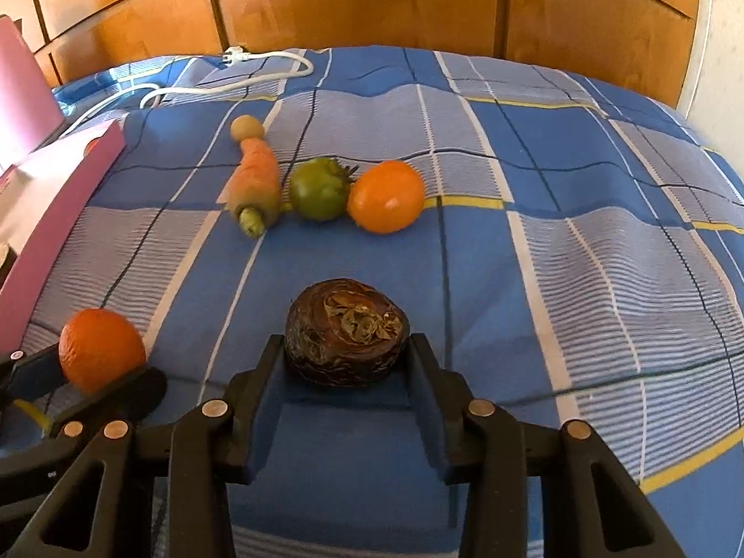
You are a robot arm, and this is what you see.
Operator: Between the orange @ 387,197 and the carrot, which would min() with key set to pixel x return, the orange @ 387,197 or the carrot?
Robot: The carrot.
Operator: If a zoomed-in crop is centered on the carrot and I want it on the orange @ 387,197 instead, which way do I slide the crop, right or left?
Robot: Right.
